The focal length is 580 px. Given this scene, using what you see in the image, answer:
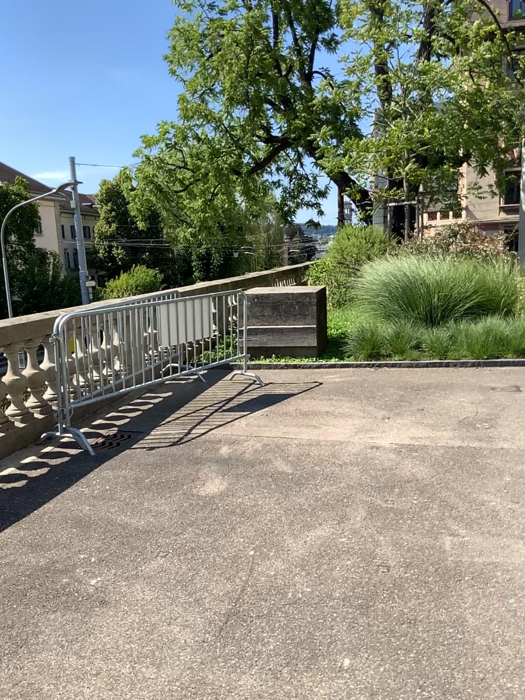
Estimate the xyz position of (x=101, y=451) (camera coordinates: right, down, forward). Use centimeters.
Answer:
(-131, 89, 475)

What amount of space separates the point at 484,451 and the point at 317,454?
3.86 ft

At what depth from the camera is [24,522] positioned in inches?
139

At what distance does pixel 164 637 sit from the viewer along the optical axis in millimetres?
2361

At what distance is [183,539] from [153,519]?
0.34 meters

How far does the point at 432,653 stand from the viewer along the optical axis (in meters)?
2.16

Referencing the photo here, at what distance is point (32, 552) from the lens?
3162 mm

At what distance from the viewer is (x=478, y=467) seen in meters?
3.82

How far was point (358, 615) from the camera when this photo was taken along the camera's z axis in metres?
2.42

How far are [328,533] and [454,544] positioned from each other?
65cm

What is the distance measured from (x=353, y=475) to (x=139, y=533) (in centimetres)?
143

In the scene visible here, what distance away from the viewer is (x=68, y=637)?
240 cm

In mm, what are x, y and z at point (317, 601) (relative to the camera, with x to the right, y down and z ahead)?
(244, 1132, 2537)

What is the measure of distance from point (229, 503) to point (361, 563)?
1.05m

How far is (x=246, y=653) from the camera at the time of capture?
223cm

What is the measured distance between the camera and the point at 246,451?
4.55 meters

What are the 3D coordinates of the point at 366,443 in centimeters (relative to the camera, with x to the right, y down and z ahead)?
(81, 77, 447)
